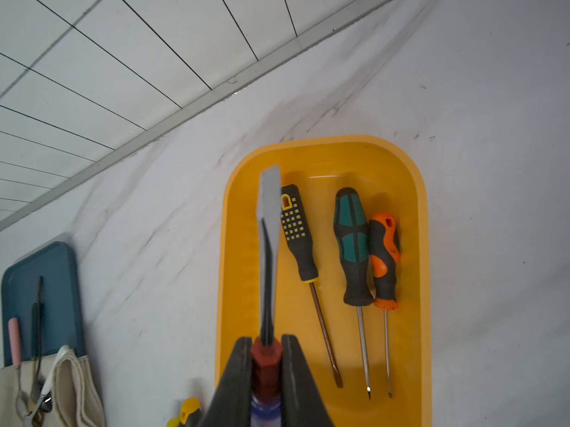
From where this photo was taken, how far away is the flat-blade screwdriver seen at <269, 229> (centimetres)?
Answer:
Its depth is about 7.6 cm.
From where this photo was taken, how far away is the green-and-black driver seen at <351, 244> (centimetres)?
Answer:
Its depth is about 21.5 cm.
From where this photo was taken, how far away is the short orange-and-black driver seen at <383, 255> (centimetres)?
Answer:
Its depth is about 21.1 cm.
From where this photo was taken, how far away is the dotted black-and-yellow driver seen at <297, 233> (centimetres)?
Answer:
Its depth is about 23.2 cm.
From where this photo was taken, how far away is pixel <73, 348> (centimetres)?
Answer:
Its depth is about 35.5 cm.
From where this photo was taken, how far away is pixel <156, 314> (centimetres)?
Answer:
Its depth is about 31.9 cm.
